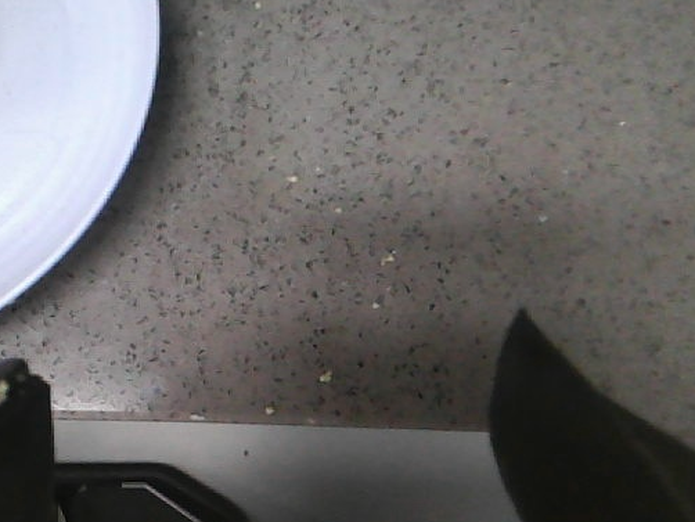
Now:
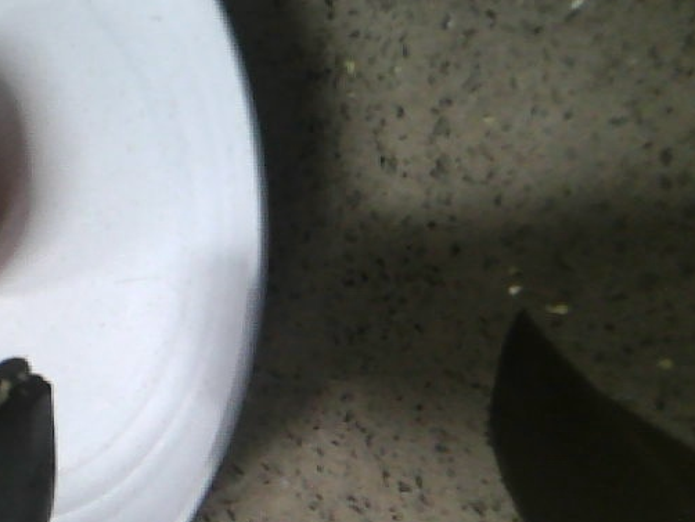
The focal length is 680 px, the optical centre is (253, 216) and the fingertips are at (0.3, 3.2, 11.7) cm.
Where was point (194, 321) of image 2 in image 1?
[69, 159]
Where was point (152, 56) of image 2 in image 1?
out of view
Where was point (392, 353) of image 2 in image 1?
[196, 199]
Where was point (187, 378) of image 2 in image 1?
[55, 196]
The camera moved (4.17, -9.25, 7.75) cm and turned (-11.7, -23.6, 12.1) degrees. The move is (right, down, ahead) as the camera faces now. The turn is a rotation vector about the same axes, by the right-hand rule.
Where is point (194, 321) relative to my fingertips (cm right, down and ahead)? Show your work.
Match in image 1: (69, 159)
Lens distortion: small
Without the rotation = (69, 159) rotated by (11.7, 23.6, -12.1) degrees = (329, 28)
Disparity in y = 28 - 321 = -293 px
Pixels from centre = 28 - 216 = -188 px
Depth = (focal length * move down - pixels from centre * move ahead) / disparity = (680 * (-9.25) - (-188) * 7.75) / (-293) = (-6290 - (-1457)) / (-293) = -4833 / (-293) = 16.5 cm
Right of the camera = (x - centre x) * depth / focal length = (194 - 253) * 16.5 / 680 = -1.4 cm
Down from the camera = (y - centre y) * depth / focal length = (321 - 216) * 16.5 / 680 = 2.5 cm
Offset = (right, down, depth) - fingertips = (-1.4, 2.5, 16.5) - (0.3, 3.2, 11.7) = (-1.7, -0.7, 4.8) cm
Would closing now pinch that exact spot? no
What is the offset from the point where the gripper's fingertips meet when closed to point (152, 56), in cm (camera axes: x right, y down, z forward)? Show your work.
Match in image 1: out of view, so can't triangulate
Estimated depth ≈ 17.0 cm
Right of the camera = (x - centre x) * depth / focal length = (152 - 253) * 17.0 / 680 = -2.5 cm
Down from the camera = (y - centre y) * depth / focal length = (56 - 216) * 17.0 / 680 = -4.0 cm
Offset = (right, down, depth) - fingertips = (-2.5, -4.0, 17.0) - (0.3, 3.2, 11.7) = (-2.8, -7.2, 5.3) cm
Would closing now pinch that exact spot? no
